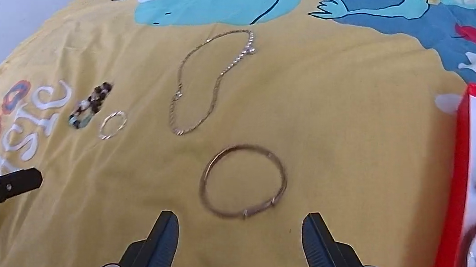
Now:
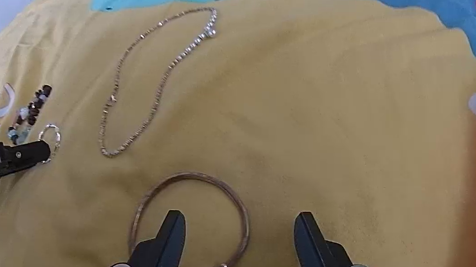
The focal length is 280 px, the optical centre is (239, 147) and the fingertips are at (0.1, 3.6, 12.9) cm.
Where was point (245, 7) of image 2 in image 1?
[275, 31]
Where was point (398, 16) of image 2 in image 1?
[387, 40]
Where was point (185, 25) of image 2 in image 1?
[230, 42]
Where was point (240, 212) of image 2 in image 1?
[280, 168]
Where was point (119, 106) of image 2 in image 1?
[185, 99]
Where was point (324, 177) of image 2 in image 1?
[333, 146]
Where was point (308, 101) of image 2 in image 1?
[323, 98]
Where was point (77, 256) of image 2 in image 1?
[155, 204]
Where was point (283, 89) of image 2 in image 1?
[306, 91]
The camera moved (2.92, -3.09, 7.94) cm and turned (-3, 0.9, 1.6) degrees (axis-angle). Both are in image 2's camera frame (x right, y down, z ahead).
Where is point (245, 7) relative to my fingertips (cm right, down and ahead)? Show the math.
Match in image 1: (275, 31)
Lens distortion: too large to triangulate
Estimated depth ≈ 24.2 cm
Right of the camera ≈ 0.5 cm
Down from the camera ≈ -13.3 cm
From the fingertips = (right, down, depth) - fingertips = (0.5, -13.3, 24.2) - (0.1, 3.6, 12.9) = (0.4, -16.9, 11.3) cm
Between the fingers? no
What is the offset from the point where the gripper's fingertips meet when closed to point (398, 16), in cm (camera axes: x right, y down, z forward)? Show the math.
Match in image 1: (387, 40)
Lens distortion: significant, but it mostly cancels in the depth
Without the rotation = (387, 40) rotated by (3, -0.9, -1.6) degrees = (381, 20)
Parallax in x = 381 - 398 = -17 px
Pixels from centre = 381 - 239 = 142 px
Depth = (focal length · move right - pixels from centre · move ahead) / parallax = (280 · 2.92 - 142 · 7.94) / (-17) = (817.6 - 1127.48) / (-17) = -309.88 / (-17) = 18.2 cm
Right of the camera ≈ 12.9 cm
Down from the camera ≈ -10.6 cm
From the fingertips = (right, down, depth) - fingertips = (12.9, -10.6, 18.2) - (0.1, 3.6, 12.9) = (12.8, -14.2, 5.3) cm
Between the fingers? no
